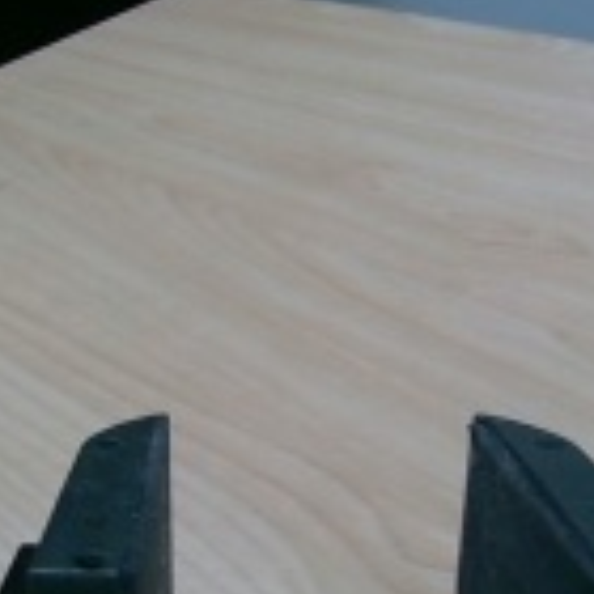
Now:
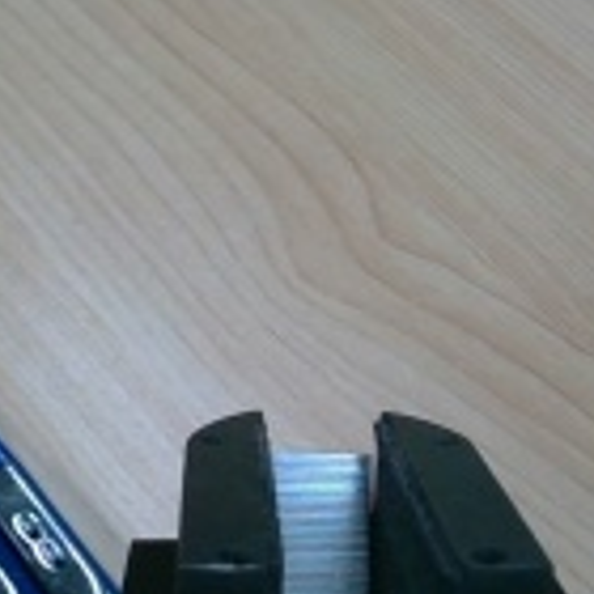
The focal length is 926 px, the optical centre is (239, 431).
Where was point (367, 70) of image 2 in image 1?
[351, 411]
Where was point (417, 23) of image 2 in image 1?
[385, 364]
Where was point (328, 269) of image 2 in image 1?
out of view
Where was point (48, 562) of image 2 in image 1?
out of view
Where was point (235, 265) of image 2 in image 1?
out of view
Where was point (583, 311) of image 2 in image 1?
out of view
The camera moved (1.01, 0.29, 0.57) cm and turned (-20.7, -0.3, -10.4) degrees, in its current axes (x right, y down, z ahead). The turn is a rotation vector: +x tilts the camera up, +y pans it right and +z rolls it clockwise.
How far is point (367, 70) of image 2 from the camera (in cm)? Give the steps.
Same point in image 1: (351, 411)
Lens distortion: small
Corrected for the turn = (351, 411) rotated by (20.7, 0.3, 10.4) degrees = (398, 84)
Shift in x = 398 - 367 = 31 px
Pixels from centre = 398 - 239 = 159 px
Depth = (focal length * move right - pixels from centre * move ahead) / shift = (926 * 1.01 - 159 * 0.57) / 31 = (935.26 - 90.63) / 31 = 844.63 / 31 = 27.2 cm
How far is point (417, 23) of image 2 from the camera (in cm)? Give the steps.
Same point in image 1: (385, 364)
Lens distortion: small
Corrected for the turn = (385, 364) rotated by (20.7, 0.3, 10.4) degrees = (447, 36)
Shift in x = 447 - 417 = 30 px
Pixels from centre = 447 - 239 = 208 px
Depth = (focal length * move right - pixels from centre * move ahead) / shift = (926 * 1.01 - 208 * 0.57) / 30 = (935.26 - 118.56) / 30 = 816.7 / 30 = 27.2 cm
